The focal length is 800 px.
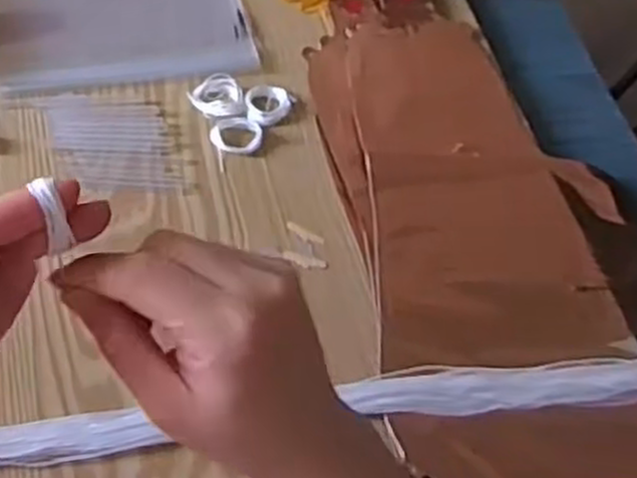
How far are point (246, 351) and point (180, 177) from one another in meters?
0.33

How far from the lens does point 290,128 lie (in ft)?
2.02

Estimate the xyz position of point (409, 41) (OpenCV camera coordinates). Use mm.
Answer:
(65, -153, 671)

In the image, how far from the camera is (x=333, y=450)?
0.32 meters

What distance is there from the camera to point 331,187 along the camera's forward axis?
596 mm

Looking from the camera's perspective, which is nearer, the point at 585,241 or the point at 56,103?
the point at 56,103

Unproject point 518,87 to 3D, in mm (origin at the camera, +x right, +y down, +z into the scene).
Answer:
(150, -121, 718)

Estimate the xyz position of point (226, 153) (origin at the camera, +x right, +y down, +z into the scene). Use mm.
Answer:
(-67, -62, 589)

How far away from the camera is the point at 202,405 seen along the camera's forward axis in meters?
0.27

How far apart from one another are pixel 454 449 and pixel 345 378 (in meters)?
0.07

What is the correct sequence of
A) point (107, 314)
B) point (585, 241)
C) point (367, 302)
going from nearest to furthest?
1. point (107, 314)
2. point (367, 302)
3. point (585, 241)

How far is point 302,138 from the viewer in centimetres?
61.2

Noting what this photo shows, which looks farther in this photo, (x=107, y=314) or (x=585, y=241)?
(x=585, y=241)

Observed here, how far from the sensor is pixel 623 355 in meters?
0.59

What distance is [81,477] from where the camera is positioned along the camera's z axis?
45.0cm

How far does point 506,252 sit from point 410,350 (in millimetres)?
103

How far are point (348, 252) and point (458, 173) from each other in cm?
10.5

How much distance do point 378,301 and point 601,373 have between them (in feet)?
0.44

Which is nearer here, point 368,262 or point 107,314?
point 107,314

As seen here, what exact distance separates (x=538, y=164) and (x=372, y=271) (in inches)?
6.25

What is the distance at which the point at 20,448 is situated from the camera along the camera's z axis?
0.44 meters

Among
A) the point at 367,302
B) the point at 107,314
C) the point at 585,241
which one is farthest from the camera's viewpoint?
the point at 585,241

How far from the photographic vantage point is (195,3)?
0.66 metres
